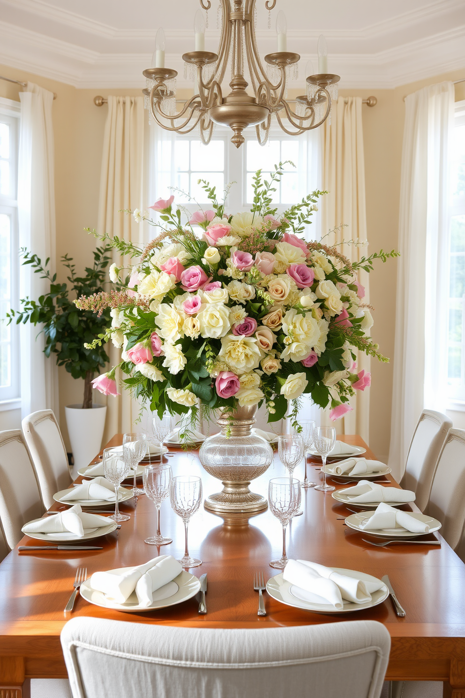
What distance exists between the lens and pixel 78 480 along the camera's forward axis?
2254 mm

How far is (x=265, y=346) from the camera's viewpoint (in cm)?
157

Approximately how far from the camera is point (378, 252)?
4.98m

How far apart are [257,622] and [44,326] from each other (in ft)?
11.8

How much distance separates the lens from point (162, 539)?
1.61 metres

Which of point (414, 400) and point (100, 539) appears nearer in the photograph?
point (100, 539)

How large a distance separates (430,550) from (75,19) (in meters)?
3.98

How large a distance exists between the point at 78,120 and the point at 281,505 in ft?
14.0

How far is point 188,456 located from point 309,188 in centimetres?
292

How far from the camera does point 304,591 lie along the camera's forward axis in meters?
1.27

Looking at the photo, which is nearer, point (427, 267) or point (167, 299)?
point (167, 299)

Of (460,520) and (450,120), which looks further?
(450,120)

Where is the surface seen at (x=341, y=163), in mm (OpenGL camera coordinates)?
(825, 1398, -4684)

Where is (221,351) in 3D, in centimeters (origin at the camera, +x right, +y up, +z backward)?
(-3, -1, -155)

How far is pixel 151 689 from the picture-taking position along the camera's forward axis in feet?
2.66

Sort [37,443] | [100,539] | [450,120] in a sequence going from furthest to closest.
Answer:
[450,120] → [37,443] → [100,539]

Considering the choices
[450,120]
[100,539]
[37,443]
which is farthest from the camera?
[450,120]

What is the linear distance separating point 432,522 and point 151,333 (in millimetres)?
922

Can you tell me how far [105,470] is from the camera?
1.72 m

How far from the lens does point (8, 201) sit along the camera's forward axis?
4461 millimetres

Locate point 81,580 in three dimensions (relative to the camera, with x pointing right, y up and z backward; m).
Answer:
(-0.33, -0.51, -1.36)

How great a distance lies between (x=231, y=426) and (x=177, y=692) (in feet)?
3.36

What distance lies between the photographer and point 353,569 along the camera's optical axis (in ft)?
4.69
